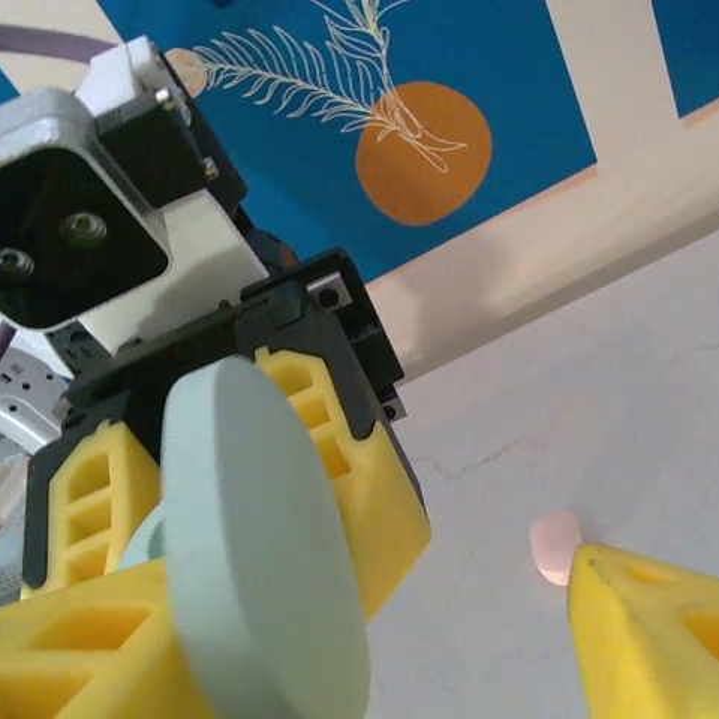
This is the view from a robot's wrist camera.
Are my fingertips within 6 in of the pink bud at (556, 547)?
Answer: No.
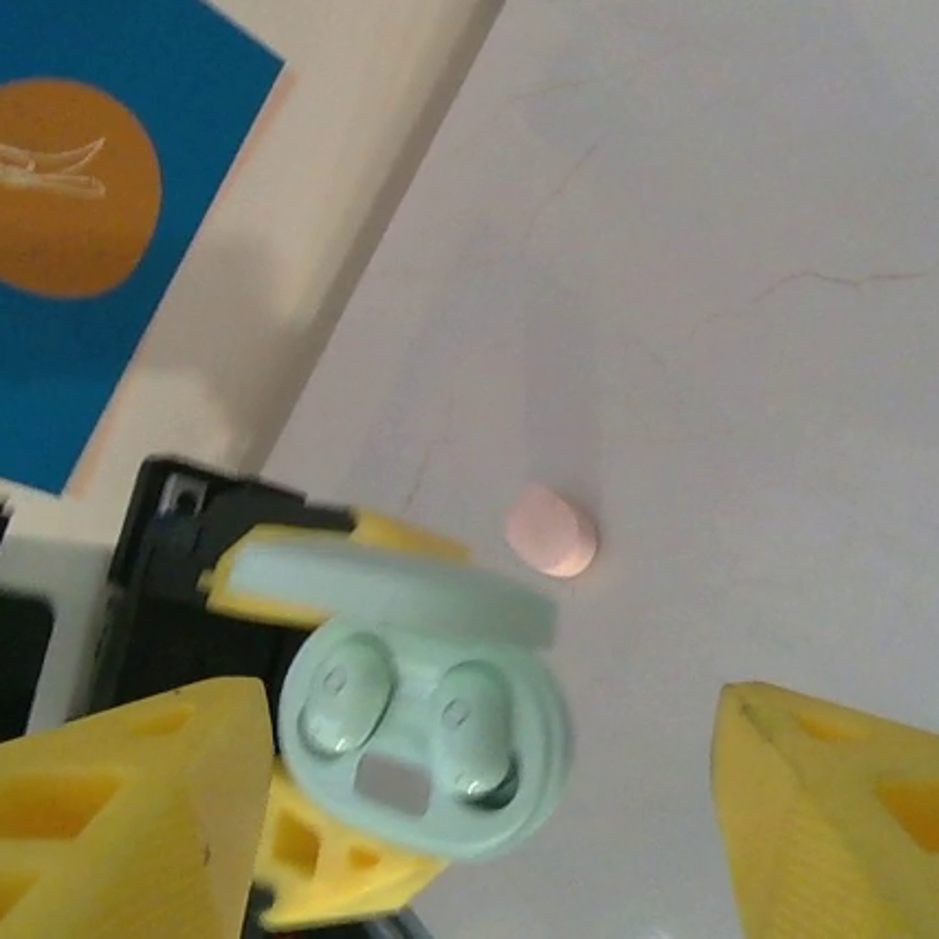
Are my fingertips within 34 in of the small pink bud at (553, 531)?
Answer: Yes.
